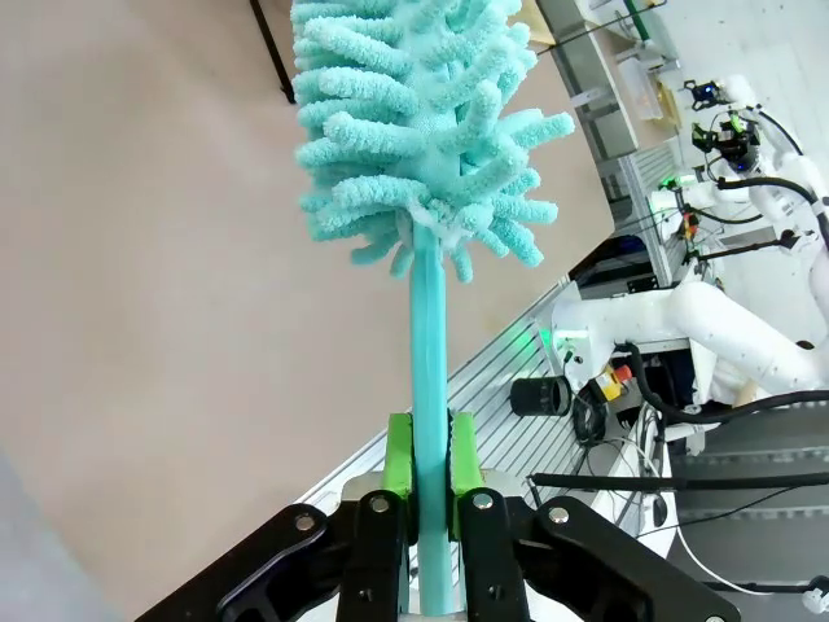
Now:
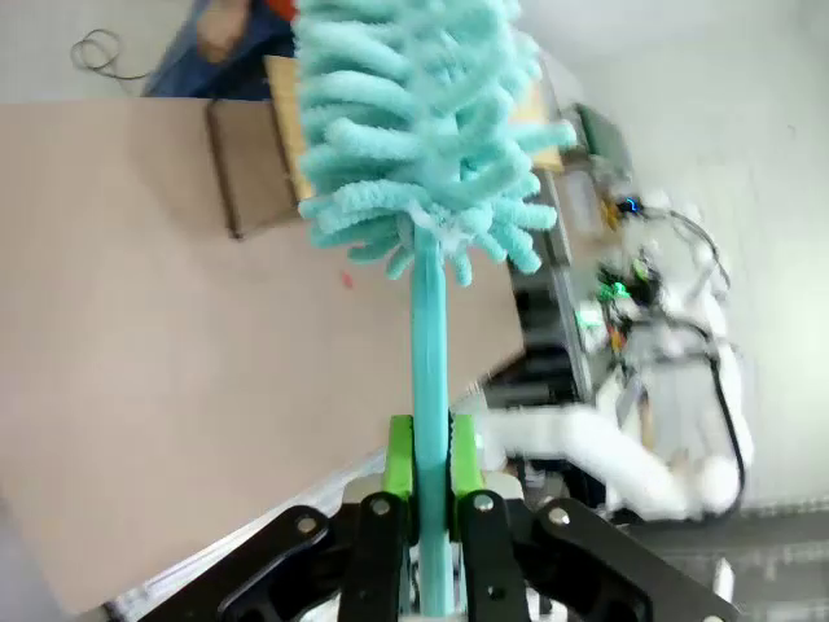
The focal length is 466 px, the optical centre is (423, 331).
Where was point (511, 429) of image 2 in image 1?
[617, 317]
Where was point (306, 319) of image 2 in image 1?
hidden
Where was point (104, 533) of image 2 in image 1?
[164, 490]
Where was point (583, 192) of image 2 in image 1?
[639, 79]
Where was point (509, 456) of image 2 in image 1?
[619, 346]
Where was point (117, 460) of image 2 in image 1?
[172, 387]
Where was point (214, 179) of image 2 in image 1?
[258, 39]
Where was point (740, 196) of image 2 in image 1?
[788, 78]
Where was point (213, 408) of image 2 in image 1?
[293, 304]
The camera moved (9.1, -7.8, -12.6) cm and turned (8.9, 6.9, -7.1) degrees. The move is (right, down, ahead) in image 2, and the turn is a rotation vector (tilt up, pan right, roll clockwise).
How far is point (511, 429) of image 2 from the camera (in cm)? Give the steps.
Same point in image 1: (617, 317)
Lens distortion: too large to triangulate
Depth ≈ 117.4 cm
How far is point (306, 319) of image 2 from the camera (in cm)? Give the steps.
Same point in image 1: hidden, so can't triangulate
Depth ≈ 72.0 cm
